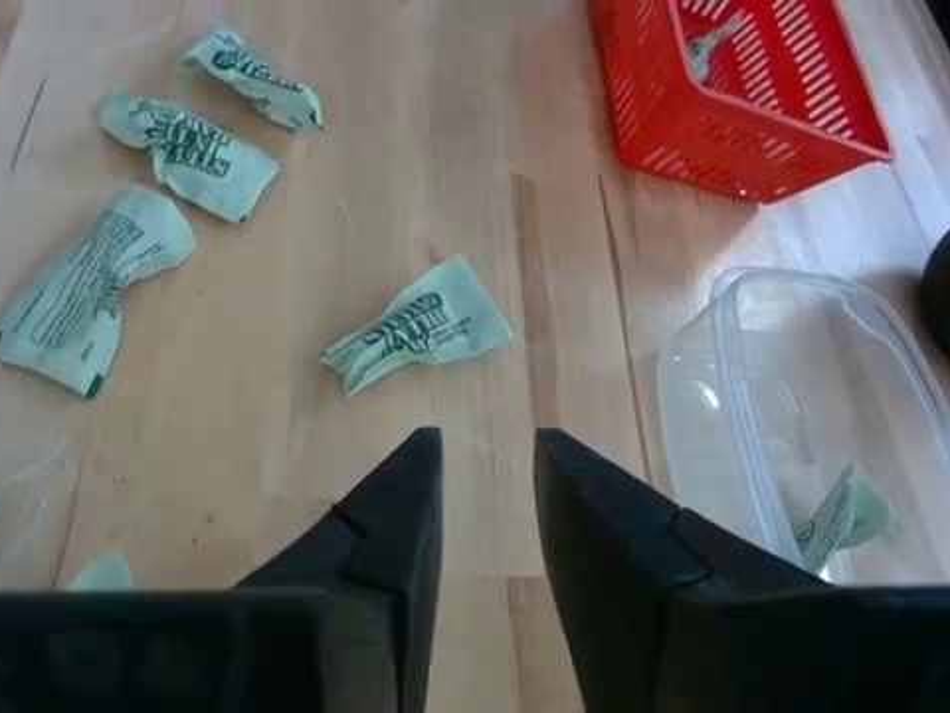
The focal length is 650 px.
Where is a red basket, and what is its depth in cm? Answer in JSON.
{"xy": [751, 135], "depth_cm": 26.2}
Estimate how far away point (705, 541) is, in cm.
6.8
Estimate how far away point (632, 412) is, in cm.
23.5
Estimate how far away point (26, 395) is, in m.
0.16
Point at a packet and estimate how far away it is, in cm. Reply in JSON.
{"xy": [56, 337], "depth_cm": 16.5}
